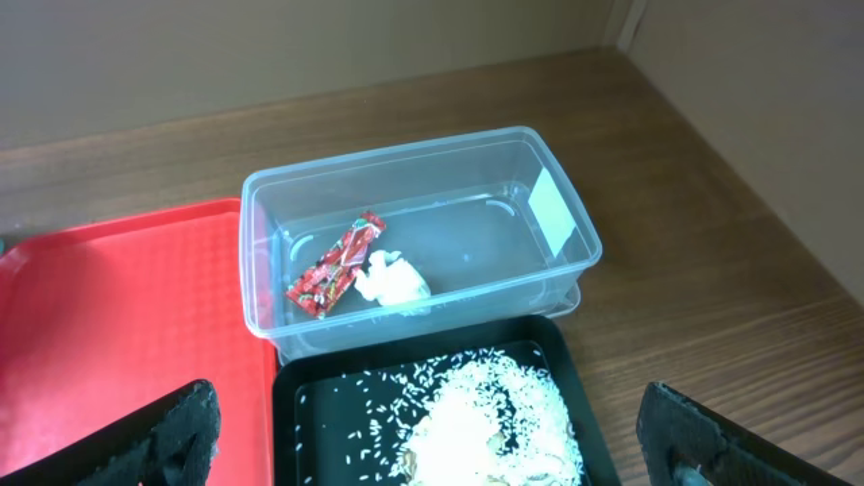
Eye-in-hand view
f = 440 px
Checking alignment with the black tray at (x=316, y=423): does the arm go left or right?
The answer is left.

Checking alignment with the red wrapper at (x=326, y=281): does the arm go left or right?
The answer is left.

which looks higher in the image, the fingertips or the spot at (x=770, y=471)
The fingertips are higher in the image.

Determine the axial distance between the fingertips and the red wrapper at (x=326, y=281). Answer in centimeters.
Around 33.1 cm to go.

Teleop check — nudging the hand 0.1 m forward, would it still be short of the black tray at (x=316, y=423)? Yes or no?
yes

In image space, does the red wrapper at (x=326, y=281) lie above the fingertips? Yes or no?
Yes.

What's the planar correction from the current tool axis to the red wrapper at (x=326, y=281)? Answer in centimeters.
Shift 11.0 cm to the left and 15.9 cm down.

